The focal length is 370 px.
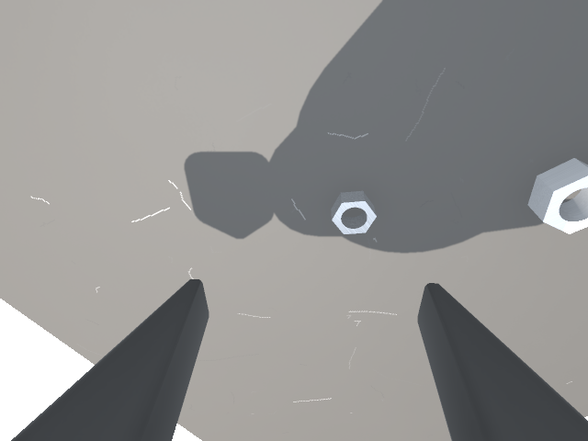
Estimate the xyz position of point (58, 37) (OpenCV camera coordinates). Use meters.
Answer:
(-0.064, -0.050, 0.099)

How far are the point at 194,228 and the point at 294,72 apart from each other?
0.066m

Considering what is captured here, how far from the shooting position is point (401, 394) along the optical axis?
193 millimetres

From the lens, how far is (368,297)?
0.499ft

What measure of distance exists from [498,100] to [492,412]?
82 millimetres

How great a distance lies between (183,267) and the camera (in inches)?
5.76

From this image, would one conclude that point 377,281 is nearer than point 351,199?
No

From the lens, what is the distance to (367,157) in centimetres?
11.6

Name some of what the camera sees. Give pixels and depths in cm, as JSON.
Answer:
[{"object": "nut", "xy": [355, 221], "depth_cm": 12.7}]

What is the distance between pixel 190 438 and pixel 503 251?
0.214 m

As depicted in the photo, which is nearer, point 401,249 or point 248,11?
point 248,11

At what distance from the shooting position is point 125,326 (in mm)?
169

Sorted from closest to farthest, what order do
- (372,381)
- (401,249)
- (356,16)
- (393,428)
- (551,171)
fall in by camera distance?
1. (356,16)
2. (551,171)
3. (401,249)
4. (372,381)
5. (393,428)

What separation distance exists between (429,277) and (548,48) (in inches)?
3.33

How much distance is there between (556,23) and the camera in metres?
0.093

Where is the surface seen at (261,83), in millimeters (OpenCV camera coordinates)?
(-9, -39, 104)

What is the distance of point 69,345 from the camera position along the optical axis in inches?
7.04

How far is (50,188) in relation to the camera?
12.7 centimetres
